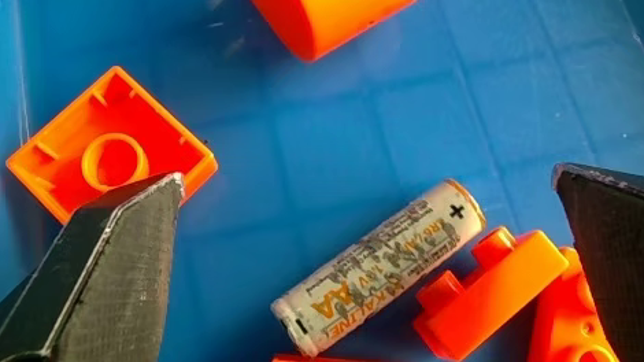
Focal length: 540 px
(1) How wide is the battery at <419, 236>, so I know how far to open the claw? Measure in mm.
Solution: 14
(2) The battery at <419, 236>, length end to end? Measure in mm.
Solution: 47
